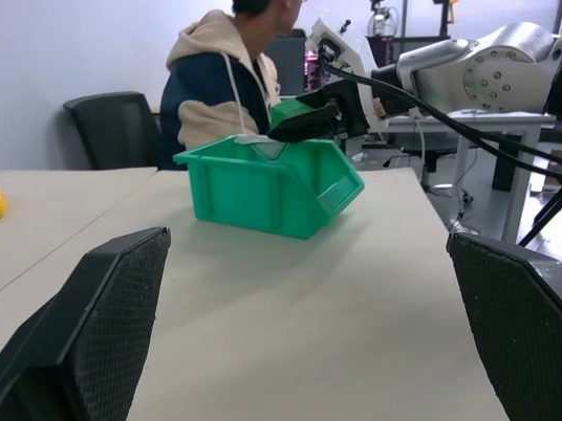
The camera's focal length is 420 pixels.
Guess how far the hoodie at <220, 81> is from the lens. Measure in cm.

88.8 centimeters

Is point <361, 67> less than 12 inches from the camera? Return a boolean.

false

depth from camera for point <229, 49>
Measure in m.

0.893 meters

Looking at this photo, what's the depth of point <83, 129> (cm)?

97.6 centimeters

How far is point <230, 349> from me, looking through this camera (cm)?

27.1 centimeters

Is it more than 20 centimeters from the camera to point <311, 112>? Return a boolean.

true

